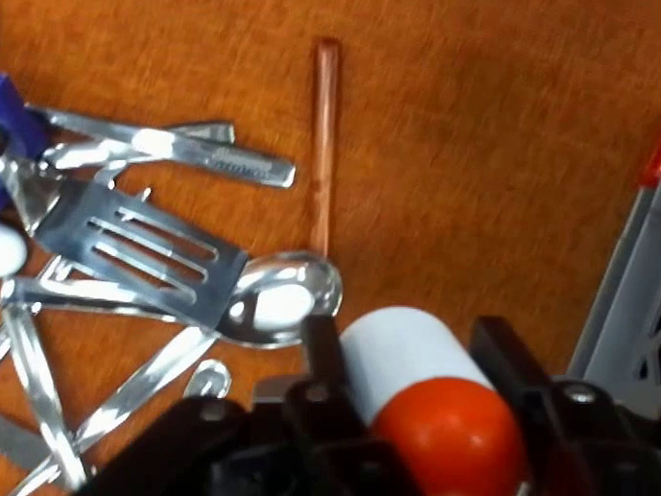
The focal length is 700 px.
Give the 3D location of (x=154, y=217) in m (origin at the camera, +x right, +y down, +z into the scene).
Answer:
(-0.082, -0.014, 0.325)

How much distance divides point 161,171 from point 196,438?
239mm

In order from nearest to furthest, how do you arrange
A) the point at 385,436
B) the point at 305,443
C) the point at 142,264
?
the point at 305,443
the point at 385,436
the point at 142,264

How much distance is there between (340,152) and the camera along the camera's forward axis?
33.3cm

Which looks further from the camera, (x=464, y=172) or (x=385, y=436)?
(x=464, y=172)

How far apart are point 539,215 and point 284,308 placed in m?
0.125

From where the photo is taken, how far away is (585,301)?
0.329 metres

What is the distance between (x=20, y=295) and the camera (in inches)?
12.79

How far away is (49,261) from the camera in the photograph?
32.6 cm

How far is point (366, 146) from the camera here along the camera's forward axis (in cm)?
33.3

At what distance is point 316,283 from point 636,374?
13.6 cm

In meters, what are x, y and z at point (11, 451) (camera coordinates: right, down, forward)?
(-0.153, 0.098, 0.326)

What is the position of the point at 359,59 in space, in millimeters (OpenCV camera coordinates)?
(13, -88, 336)

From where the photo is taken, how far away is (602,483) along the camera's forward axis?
98mm

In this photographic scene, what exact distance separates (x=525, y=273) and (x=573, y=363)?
0.147 feet

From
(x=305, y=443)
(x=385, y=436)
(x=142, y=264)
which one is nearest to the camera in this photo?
(x=305, y=443)

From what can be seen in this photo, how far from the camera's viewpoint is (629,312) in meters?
0.296

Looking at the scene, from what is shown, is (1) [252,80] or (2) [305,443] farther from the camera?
(1) [252,80]

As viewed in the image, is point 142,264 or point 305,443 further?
point 142,264

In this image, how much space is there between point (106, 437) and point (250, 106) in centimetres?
17.2

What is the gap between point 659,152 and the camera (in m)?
0.326

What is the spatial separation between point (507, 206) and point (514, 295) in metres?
0.041

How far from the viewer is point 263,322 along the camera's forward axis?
1.052 ft
